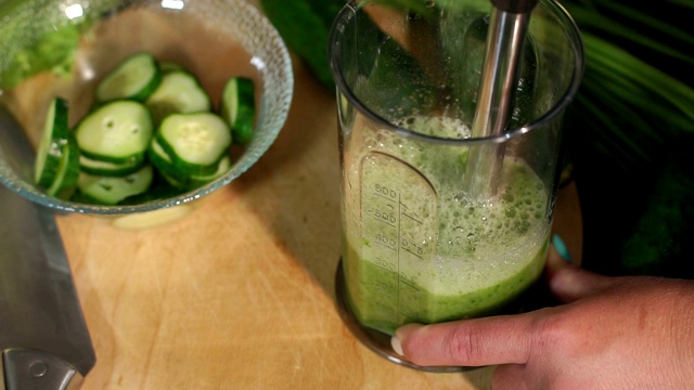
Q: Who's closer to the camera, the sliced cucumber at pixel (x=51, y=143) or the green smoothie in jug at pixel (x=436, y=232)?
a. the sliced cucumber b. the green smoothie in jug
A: b
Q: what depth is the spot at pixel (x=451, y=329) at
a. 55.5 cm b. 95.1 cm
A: a
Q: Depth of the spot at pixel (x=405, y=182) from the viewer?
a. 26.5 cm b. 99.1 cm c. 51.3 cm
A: c
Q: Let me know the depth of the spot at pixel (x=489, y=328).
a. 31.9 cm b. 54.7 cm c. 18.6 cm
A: b
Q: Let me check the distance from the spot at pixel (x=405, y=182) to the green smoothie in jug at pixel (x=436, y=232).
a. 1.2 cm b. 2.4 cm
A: b
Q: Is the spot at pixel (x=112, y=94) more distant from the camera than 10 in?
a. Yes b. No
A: a
